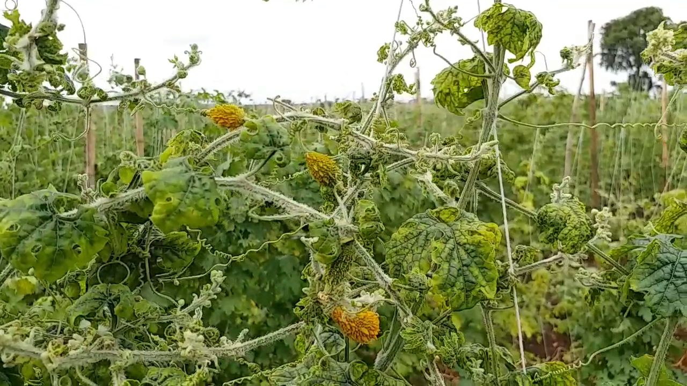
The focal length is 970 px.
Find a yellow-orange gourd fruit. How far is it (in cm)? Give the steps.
Position in the image: (357, 324)
Endpoints: (331, 314), (378, 332)
Size in pixels = √((378 - 331)² + (332 - 314)²) = 50 px
True size ≈ 4.1 cm
Depth = focal length × true size / size in pixels = 970 × 4.1 / 50 = 79.5 cm
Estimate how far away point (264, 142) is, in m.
0.735
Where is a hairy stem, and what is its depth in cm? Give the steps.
Position in the image: (486, 122)
Endpoints: (464, 207), (503, 49)
Size in pixels = √((503 - 464)² + (207 - 49)²) = 163 px
True size ≈ 14.5 cm
Depth = focal length × true size / size in pixels = 970 × 14.5 / 163 = 86.3 cm
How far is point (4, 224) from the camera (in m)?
0.698
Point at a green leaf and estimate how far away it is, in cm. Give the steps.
Position in the image: (448, 253)
Endpoints: (397, 230), (497, 276)
Size in pixels = √((497 - 397)² + (276 - 230)²) = 110 px
True size ≈ 8.8 cm
Depth = focal length × true size / size in pixels = 970 × 8.8 / 110 = 77.6 cm
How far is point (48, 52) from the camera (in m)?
0.789
